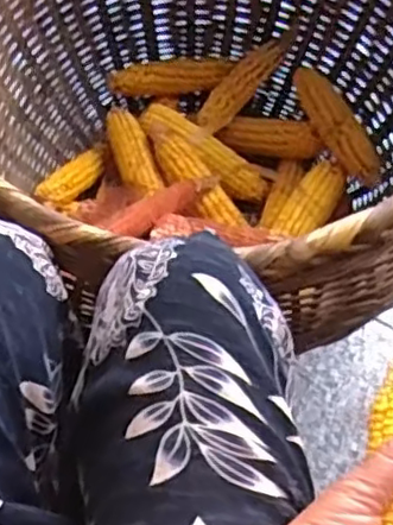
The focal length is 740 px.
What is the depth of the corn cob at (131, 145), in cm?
83.5
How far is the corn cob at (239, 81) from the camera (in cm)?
85.3
